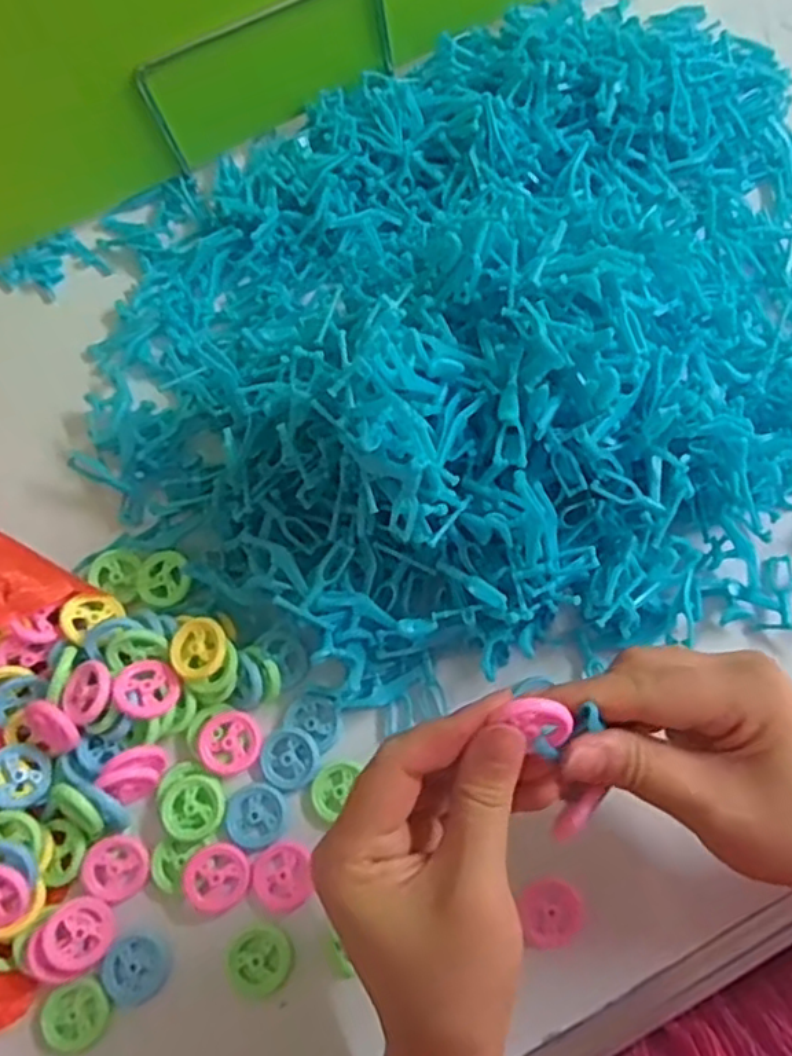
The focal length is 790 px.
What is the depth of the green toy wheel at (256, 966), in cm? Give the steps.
Edges: (260, 923), (260, 999)
Real size ≈ 3.5 cm
Size in the image = 999 - 923 = 76 px
Distance from the camera = focal length * real size / size in the image = 790 * 3.5 / 76 = 36.4 cm
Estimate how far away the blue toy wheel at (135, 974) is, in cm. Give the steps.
Edges: (135, 931), (135, 1006)
Real size ≈ 3.5 cm
Size in the image = 1006 - 931 = 75 px
Distance from the camera = focal length * real size / size in the image = 790 * 3.5 / 75 = 36.9 cm
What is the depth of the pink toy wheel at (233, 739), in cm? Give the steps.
Edges: (229, 710), (229, 778)
Real size ≈ 3.4 cm
Size in the image = 778 - 710 = 68 px
Distance from the camera = focal length * real size / size in the image = 790 * 3.4 / 68 = 39.5 cm
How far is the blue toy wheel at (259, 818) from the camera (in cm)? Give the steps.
Edges: (255, 782), (255, 852)
Real size ≈ 3.3 cm
Size in the image = 852 - 782 = 70 px
Distance from the camera = focal length * real size / size in the image = 790 * 3.3 / 70 = 37.2 cm
